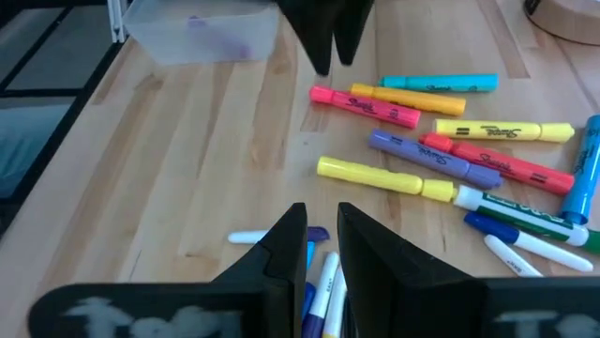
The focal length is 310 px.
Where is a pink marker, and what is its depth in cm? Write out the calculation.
Position in the image: (398, 115)
Edges: (309, 91), (418, 120)
Size in the image = √((418 − 309)² + (120 − 91)²) = 113 px
Physical size ≈ 11.9 cm
Depth = focal length × physical size / size in the image = 310 × 11.9 / 113 = 32.6 cm
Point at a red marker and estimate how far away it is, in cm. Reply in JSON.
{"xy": [555, 181], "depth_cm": 25.3}
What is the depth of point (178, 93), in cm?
38.5
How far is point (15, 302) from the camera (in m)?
0.26
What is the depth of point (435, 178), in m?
0.28
